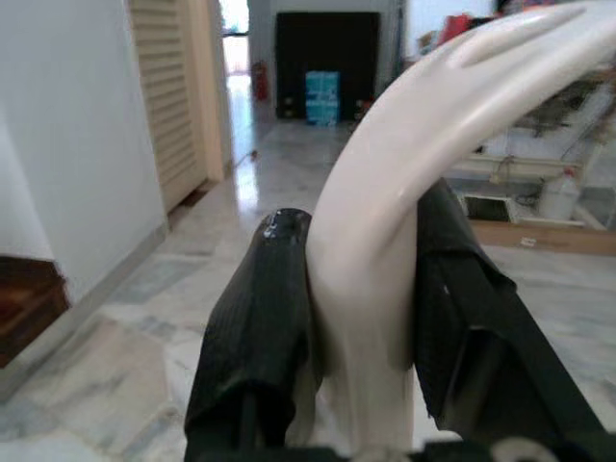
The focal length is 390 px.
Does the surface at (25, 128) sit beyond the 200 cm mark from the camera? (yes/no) no
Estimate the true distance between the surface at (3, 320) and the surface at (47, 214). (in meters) ~0.275 m
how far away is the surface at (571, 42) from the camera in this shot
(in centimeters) ~7.4 cm
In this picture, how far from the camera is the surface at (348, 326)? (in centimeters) ~6.8 cm
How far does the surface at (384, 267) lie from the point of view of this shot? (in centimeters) ~6.3 cm
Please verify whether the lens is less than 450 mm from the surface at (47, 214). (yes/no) no
